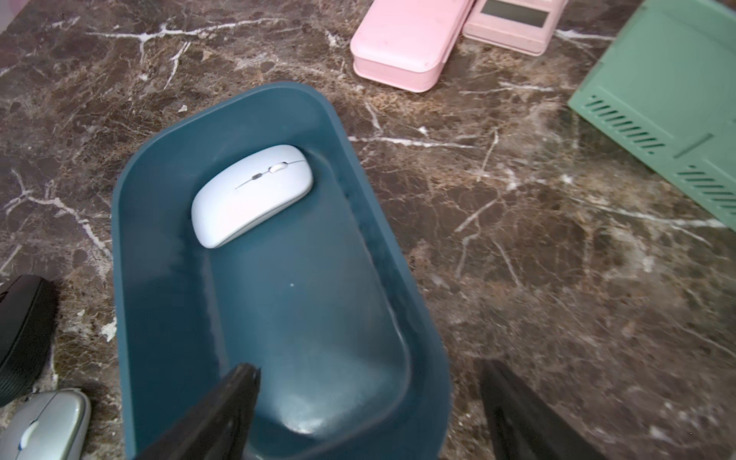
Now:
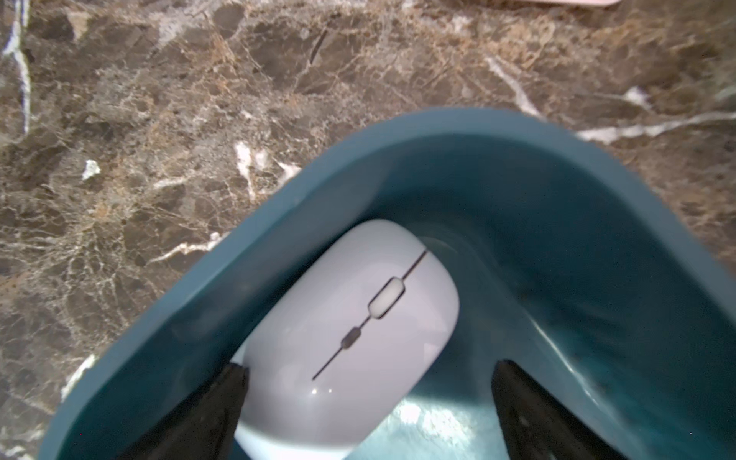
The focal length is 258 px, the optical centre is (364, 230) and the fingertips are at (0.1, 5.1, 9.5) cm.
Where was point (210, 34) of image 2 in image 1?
[257, 70]
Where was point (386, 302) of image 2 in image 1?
[276, 168]
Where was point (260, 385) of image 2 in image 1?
[210, 187]
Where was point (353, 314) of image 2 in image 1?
[261, 168]
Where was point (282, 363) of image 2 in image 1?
[223, 181]
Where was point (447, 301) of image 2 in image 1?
[305, 178]
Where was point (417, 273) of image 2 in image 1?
[295, 164]
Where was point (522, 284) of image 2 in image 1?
[345, 191]
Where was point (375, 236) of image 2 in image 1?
[284, 147]
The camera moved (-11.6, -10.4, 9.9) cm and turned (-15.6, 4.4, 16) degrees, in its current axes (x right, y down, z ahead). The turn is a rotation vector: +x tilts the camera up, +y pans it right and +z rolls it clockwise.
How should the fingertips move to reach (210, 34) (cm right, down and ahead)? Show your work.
Match in image 1: (257, 70)
Lens distortion: small, but non-square pixels can throw off triangulation
Depth ~ 13.2 cm
Right of the camera ~ -7.9 cm
Down from the camera ~ -9.4 cm
From the fingertips = (right, down, depth) - fingertips = (-7.9, -9.4, 13.2) - (0.1, 5.1, 9.5) = (-8.0, -14.5, 3.7) cm
Between the fingers? no
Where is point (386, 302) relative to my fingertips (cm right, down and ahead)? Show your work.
Match in image 1: (276, 168)
Lens distortion: small, but non-square pixels can throw off triangulation
Depth ~ 9.7 cm
Right of the camera ~ 0.8 cm
Down from the camera ~ 2.5 cm
From the fingertips = (right, down, depth) - fingertips = (0.8, 2.5, 9.7) - (0.1, 5.1, 9.5) = (0.7, -2.6, 0.2) cm
Between the fingers? no
